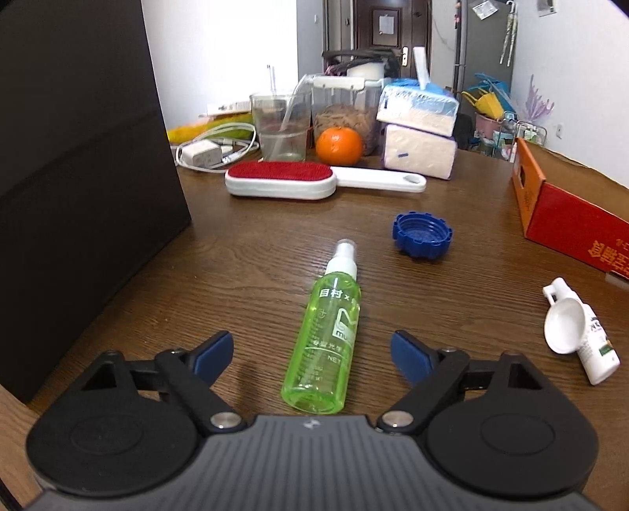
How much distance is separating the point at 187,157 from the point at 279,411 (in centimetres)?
39.2

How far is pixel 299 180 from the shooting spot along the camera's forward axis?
31.0 centimetres

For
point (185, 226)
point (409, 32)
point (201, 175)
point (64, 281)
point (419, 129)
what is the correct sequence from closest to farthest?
1. point (64, 281)
2. point (185, 226)
3. point (419, 129)
4. point (201, 175)
5. point (409, 32)

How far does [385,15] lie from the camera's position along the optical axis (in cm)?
313.5

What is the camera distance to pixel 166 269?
0.241 m

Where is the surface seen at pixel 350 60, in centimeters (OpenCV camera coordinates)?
(5.7, -31.1, 37.5)

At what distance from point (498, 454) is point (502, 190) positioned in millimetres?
427

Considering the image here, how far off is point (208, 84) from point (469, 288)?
3.170m

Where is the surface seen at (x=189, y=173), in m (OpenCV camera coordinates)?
(-0.190, -0.136, 0.411)

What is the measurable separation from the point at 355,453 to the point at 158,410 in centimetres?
4.6

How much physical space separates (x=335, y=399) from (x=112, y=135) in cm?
24.4

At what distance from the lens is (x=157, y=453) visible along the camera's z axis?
4.3 centimetres

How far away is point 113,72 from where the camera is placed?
0.158 meters

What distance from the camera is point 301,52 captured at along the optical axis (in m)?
2.202

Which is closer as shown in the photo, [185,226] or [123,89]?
[123,89]

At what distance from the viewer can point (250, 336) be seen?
0.617 ft

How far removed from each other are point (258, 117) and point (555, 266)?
40.2cm

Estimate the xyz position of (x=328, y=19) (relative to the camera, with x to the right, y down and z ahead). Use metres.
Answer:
(0.179, -2.912, 2.636)

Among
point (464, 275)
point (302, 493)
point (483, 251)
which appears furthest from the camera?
point (483, 251)

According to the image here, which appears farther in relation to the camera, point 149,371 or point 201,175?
point 201,175

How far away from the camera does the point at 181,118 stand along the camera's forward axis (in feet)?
9.277

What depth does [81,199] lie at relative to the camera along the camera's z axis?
0.168m

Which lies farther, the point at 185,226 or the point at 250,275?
the point at 185,226
